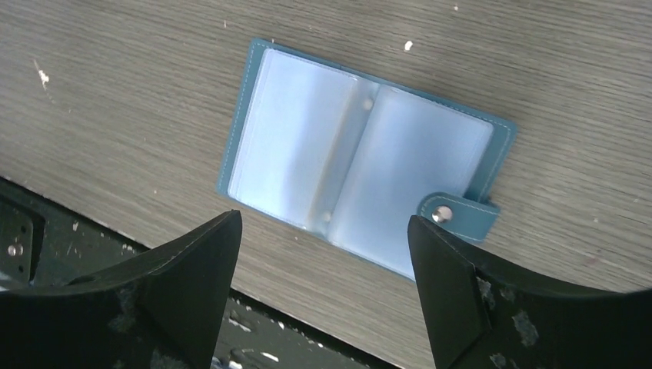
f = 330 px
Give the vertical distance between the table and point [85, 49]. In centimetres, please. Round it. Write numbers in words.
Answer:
zero centimetres
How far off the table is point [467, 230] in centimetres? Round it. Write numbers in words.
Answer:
two centimetres
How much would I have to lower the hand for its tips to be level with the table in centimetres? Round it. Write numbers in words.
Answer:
six centimetres
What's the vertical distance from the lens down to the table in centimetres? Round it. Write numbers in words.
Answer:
twenty centimetres
